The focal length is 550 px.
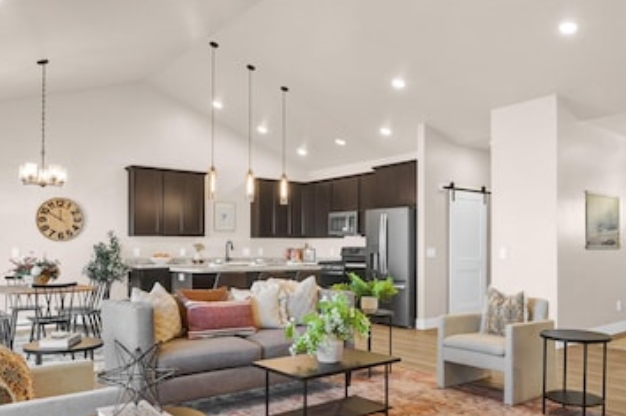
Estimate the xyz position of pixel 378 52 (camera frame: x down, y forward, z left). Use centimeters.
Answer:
(-170, 618, -73)

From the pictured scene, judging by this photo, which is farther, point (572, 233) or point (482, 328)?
point (572, 233)

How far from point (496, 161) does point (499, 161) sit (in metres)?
0.06

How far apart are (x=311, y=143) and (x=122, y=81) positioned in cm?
306

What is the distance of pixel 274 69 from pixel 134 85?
2.78 metres

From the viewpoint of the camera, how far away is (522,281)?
632cm

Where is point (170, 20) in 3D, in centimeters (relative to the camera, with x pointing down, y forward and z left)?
(-179, 553, 137)

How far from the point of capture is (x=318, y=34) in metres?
6.18

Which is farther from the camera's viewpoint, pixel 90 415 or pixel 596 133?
pixel 596 133

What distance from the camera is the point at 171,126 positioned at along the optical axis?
9219 millimetres

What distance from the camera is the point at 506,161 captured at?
21.6ft

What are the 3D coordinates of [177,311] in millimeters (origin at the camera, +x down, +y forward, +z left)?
(829, 4363, 1073)

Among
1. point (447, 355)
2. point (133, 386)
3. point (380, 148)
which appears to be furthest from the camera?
point (380, 148)

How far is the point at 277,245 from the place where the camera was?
407 inches

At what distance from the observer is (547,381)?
14.0ft

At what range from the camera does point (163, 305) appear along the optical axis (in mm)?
4262

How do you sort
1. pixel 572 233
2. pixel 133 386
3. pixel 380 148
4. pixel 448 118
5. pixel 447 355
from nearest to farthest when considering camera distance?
pixel 133 386 → pixel 447 355 → pixel 572 233 → pixel 448 118 → pixel 380 148

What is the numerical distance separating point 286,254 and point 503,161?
4.82m

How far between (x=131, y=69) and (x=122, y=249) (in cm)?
269

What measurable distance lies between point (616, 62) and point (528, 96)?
1070mm

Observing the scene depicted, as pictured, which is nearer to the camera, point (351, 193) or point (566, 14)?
point (566, 14)

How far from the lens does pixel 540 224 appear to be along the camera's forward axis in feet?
20.3

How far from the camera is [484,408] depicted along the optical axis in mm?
3950
